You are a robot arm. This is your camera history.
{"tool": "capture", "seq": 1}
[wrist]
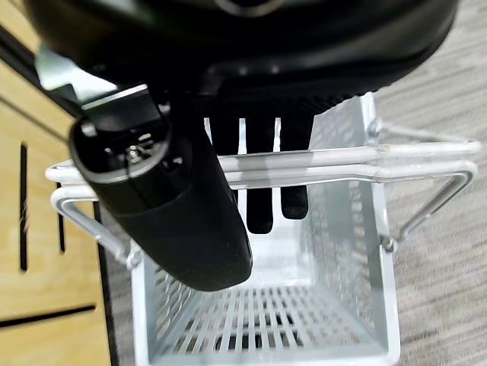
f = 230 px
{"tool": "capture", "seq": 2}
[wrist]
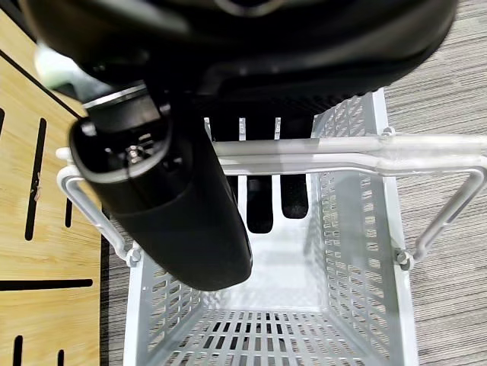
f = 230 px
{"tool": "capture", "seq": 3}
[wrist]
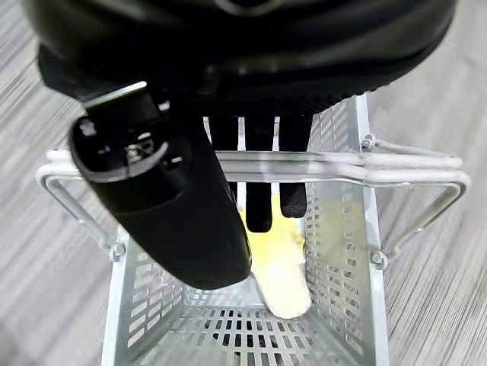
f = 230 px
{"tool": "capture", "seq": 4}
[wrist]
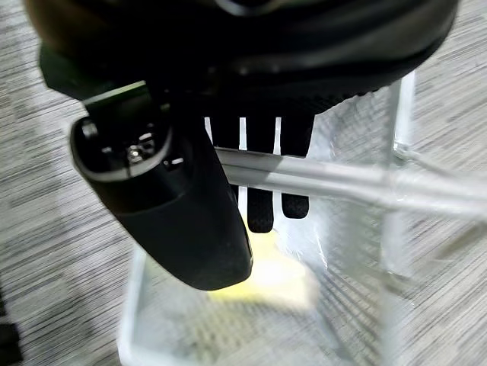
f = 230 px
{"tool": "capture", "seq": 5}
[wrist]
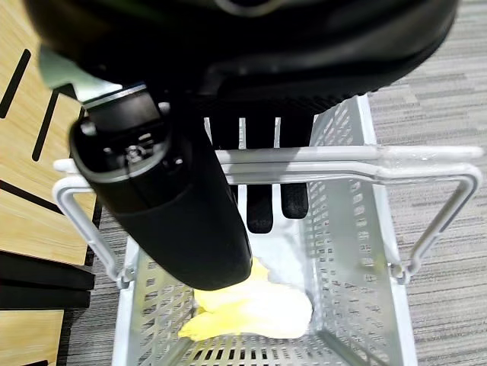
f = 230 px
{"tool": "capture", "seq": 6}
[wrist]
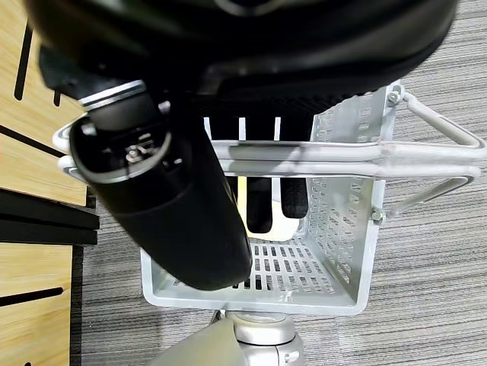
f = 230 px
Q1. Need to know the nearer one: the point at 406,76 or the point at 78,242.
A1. point at 78,242

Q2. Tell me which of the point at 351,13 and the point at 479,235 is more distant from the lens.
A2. point at 479,235

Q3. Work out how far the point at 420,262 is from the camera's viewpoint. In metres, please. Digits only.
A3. 0.576

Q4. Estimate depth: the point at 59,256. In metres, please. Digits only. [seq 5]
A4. 0.519

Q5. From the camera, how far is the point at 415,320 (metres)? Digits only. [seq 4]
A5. 0.562

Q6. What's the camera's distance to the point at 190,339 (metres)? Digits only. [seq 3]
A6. 0.274

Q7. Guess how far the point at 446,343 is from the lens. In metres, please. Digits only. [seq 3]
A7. 0.500

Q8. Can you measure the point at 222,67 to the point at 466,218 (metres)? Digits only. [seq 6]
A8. 0.793

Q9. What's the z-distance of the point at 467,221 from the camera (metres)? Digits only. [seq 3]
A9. 0.568

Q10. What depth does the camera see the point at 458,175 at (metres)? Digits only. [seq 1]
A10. 0.134

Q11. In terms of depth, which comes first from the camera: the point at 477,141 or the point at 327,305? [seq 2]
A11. point at 477,141

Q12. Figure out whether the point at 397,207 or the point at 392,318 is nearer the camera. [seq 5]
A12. point at 392,318

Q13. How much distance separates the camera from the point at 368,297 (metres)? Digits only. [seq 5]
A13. 0.245

